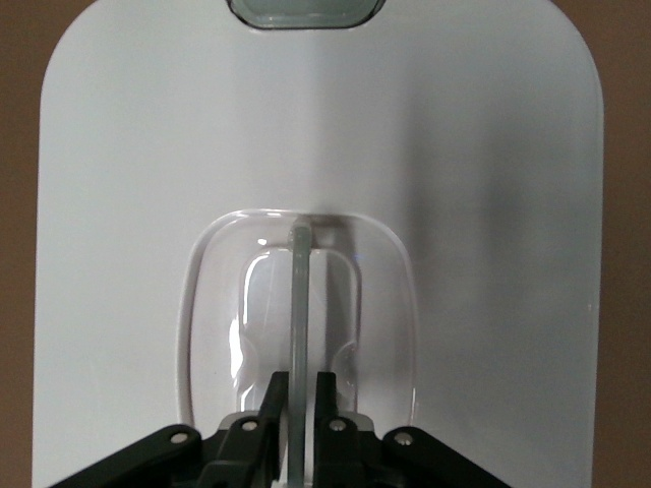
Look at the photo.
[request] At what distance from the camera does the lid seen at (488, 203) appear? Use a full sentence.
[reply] In camera coordinates, the lid seen at (488, 203) has a depth of 16.6 cm.
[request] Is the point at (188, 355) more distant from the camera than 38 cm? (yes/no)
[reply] no
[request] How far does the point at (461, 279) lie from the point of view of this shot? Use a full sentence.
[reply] The distance from the camera to the point at (461, 279) is 16.8 cm.
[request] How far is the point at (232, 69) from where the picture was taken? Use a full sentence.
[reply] From the lens, the point at (232, 69) is about 16.8 cm away.
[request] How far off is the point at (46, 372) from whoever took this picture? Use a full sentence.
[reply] Relative to the camera, the point at (46, 372) sits at a depth of 17.5 cm.
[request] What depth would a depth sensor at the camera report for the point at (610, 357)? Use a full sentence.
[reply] Looking through the camera, the point at (610, 357) is about 21.9 cm away.
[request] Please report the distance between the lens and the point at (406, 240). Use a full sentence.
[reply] The distance between the camera and the point at (406, 240) comes out to 17.0 cm.
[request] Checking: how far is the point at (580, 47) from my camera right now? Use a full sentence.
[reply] The point at (580, 47) has a depth from the camera of 16.0 cm.
